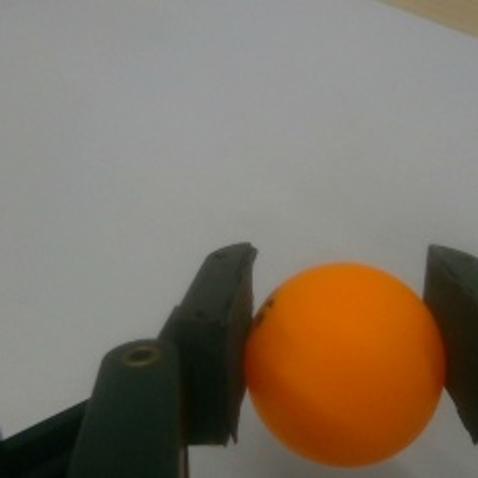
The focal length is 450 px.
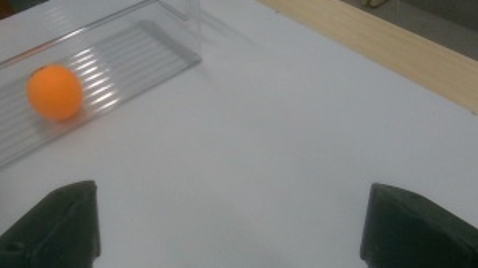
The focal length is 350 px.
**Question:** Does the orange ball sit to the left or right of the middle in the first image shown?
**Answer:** Right.

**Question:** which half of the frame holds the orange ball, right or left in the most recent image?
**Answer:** Left.

